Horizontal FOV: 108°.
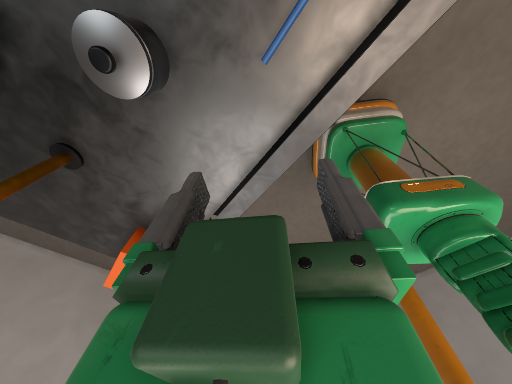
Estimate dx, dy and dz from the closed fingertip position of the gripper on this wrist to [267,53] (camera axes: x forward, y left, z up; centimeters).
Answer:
(14.7, -1.6, 21.7)

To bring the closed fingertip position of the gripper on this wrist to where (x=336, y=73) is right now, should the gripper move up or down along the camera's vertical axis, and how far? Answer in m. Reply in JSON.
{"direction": "up", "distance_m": 0.194}

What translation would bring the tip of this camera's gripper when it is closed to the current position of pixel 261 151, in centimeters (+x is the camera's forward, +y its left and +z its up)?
(26.4, -0.9, 8.2)

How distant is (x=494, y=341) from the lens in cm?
154.4

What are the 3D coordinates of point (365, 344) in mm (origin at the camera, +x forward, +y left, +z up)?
(45, -27, -37)

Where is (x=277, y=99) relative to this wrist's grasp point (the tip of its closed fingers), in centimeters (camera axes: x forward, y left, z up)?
(19.8, -3.8, 16.7)

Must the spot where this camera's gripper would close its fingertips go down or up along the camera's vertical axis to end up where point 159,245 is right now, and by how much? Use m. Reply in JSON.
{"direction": "down", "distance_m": 0.038}

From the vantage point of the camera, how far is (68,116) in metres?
0.394

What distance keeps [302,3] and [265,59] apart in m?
0.084

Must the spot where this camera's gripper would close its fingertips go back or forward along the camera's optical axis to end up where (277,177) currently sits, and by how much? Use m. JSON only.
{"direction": "forward", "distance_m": 0.257}

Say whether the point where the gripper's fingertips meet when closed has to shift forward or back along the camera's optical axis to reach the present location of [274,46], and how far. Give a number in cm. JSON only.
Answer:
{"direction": "forward", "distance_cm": 14.1}

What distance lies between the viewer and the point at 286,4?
27.8 centimetres

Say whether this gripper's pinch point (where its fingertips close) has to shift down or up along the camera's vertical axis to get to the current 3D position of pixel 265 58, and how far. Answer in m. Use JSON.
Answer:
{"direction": "up", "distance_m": 0.212}

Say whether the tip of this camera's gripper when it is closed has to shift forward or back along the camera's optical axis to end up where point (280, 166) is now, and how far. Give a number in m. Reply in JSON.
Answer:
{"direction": "forward", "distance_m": 0.240}

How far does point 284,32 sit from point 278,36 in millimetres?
10

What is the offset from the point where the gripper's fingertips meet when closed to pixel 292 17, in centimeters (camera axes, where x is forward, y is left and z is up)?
(11.9, -5.1, 25.0)

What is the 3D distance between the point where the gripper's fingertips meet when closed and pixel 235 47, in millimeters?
281

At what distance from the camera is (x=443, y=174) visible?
54.76 inches

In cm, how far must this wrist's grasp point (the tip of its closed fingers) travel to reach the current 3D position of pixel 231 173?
31.1
